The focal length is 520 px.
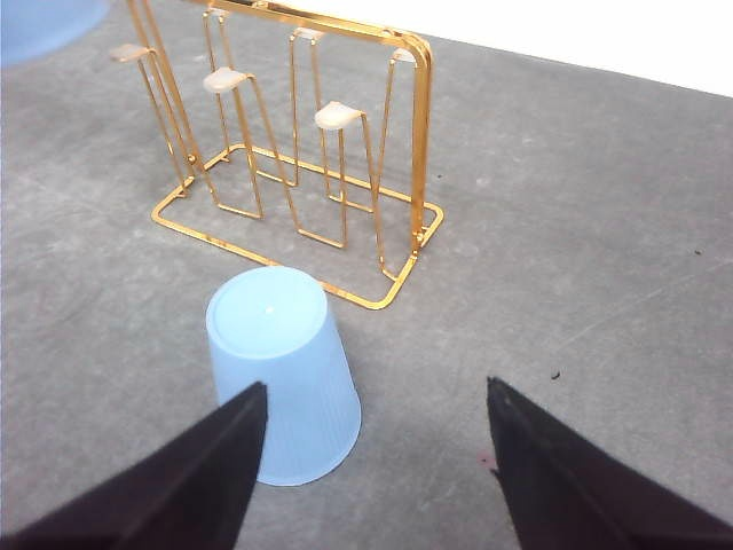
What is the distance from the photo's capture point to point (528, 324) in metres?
0.37

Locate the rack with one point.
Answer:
(299, 149)

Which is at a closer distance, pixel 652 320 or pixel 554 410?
pixel 554 410

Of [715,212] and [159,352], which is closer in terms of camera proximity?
[159,352]

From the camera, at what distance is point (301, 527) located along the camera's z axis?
0.916 feet

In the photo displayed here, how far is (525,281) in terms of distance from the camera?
40.0 cm

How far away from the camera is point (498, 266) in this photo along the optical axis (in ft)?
1.35

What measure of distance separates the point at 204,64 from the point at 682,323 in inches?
23.22

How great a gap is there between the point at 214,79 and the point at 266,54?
37.9cm

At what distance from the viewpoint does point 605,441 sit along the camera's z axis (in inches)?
12.28

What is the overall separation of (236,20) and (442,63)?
1.020ft

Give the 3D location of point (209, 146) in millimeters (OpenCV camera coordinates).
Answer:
(-169, -129, 525)

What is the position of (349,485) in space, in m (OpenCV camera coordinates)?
(-0.015, 0.120, 0.294)

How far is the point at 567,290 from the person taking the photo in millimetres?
393

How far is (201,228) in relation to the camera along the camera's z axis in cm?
44.2

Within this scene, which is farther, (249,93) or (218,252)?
(249,93)

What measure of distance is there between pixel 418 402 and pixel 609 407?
12.0 centimetres

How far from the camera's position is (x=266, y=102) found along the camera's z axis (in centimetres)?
58.4
